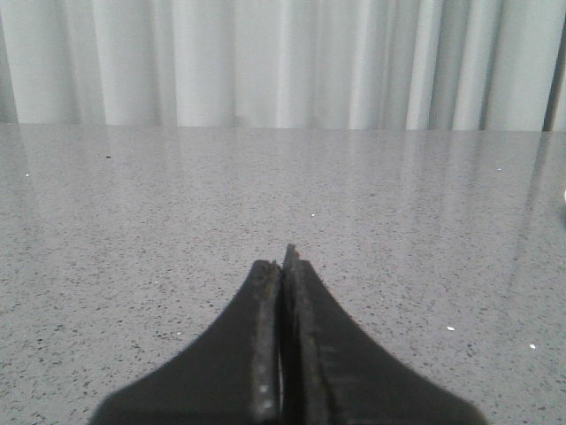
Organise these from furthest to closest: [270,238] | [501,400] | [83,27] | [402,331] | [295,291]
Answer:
[83,27]
[270,238]
[402,331]
[501,400]
[295,291]

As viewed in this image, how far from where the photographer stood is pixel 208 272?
0.32 m

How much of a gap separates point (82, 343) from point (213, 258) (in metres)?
0.11

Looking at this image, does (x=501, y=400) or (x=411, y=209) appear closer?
(x=501, y=400)

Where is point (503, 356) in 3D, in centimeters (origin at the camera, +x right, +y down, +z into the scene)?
(11.9, 8.8, 23.6)

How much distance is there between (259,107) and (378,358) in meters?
0.74

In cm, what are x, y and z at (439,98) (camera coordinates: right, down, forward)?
(28.2, -17.0, 79.0)

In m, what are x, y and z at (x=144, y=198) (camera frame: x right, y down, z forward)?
(-0.145, 0.006, 0.452)

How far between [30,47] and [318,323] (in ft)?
2.74

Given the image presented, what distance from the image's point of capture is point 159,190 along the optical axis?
476 mm

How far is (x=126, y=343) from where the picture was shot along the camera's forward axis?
0.795 feet

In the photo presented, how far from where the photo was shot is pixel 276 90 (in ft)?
2.52

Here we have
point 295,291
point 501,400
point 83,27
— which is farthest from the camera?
point 83,27

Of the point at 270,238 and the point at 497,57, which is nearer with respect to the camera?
the point at 270,238

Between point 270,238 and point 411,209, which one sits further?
point 411,209

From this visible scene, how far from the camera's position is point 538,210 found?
0.43 m

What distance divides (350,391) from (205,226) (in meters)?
0.34

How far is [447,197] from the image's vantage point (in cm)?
46.2

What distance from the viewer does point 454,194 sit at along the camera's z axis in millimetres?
471

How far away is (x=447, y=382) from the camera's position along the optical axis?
21.8 centimetres

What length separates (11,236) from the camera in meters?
0.37

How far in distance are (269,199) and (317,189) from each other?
6.2 cm

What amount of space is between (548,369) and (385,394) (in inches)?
8.49
